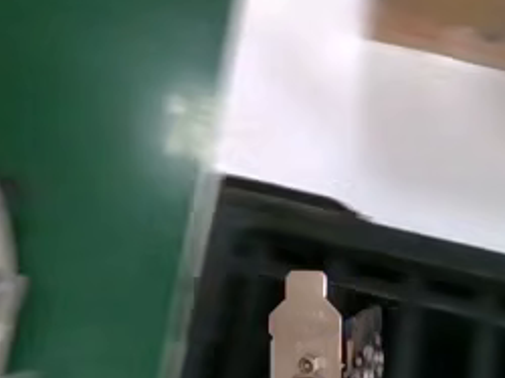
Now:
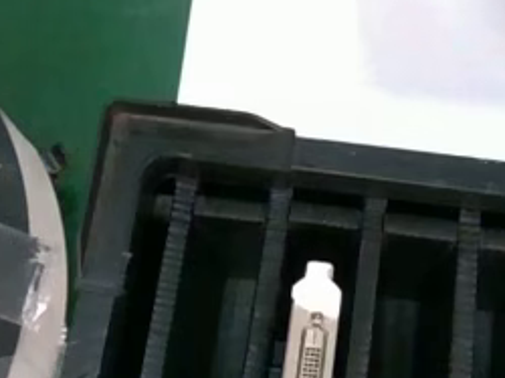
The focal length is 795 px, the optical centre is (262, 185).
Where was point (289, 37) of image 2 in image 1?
[310, 121]
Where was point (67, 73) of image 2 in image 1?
[22, 106]
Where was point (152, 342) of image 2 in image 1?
out of view
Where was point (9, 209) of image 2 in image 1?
out of view
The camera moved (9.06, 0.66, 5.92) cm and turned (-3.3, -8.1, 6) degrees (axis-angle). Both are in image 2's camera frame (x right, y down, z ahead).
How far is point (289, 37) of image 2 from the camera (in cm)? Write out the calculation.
Match in image 1: (310, 121)
Lens distortion: small
Corrected for the turn = (310, 121) rotated by (3.3, 8.1, -6) degrees = (415, 62)
Shift in x = 415 − 289 = 126 px
Pixels from centre = 415 − 262 = 153 px
Depth = (focal length × move right − pixels from centre × move ahead) / shift = (795 × 9.06 − 153 × 5.92) / 126 = (7202.7 − 905.76) / 126 = 6296.94 / 126 = 50.0 cm
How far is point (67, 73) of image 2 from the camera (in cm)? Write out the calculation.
Match in image 1: (22, 106)
Lens distortion: small
Corrected for the turn = (22, 106) rotated by (3.3, 8.1, -6) degrees = (130, 82)
Shift in x = 130 − 67 = 63 px
Pixels from centre = 130 − 262 = -132 px
Depth = (focal length × move right − pixels from centre × move ahead) / shift = (795 × 9.06 − (-132) × 5.92) / 63 = (7202.7 − (-781.44)) / 63 = 7984.14 / 63 = 126.7 cm
